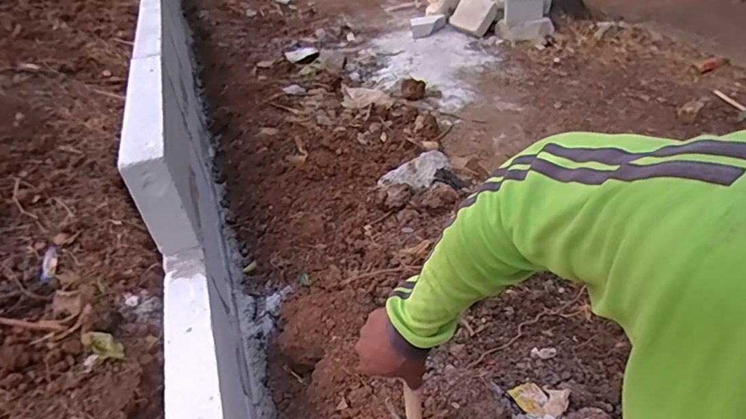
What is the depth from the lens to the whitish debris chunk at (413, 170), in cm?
142.2
